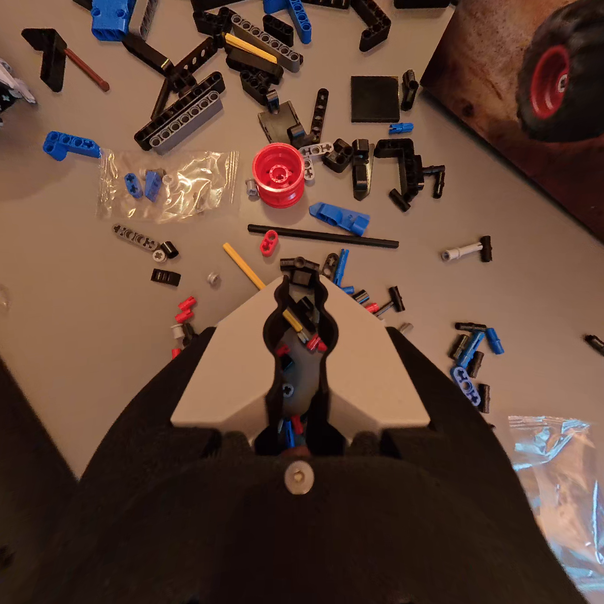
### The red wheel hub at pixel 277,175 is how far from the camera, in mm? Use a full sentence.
The red wheel hub at pixel 277,175 has a depth from the camera of 159 mm.

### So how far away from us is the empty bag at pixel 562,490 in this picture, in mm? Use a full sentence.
From the viewpoint of this photo, the empty bag at pixel 562,490 is 144 mm away.

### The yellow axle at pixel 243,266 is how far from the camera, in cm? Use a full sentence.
The yellow axle at pixel 243,266 has a depth from the camera of 16 cm.

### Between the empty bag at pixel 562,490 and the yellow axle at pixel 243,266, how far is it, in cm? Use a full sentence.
A string stretched from the yellow axle at pixel 243,266 to the empty bag at pixel 562,490 would measure 22 cm.

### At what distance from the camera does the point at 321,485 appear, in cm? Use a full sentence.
The distance from the camera to the point at 321,485 is 5 cm.

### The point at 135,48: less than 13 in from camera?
yes

